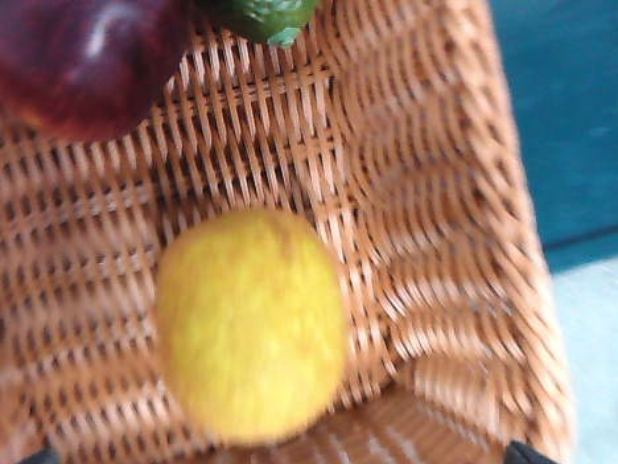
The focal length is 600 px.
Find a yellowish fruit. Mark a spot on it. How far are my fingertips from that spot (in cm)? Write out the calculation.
Where the fingertips would meet: pixel (289, 462), depth ≈ 12.3 cm
Yellowish fruit: pixel (252, 324), depth ≈ 16.5 cm
Forward = object depth - fingertip depth = 16.5 - 12.3 = 4.2 cm
Right of the fingertips ≈ -1.0 cm
Down from the fingertips ≈ -2.8 cm
Distance = sqrt(forward^2 + right^2 + down^2) = sqrt(4.2^2 + (-1.0)^2 + (-2.8)^2) = 5.1 cm
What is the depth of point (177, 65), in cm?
17.3
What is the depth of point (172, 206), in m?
0.21
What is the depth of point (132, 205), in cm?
20.4
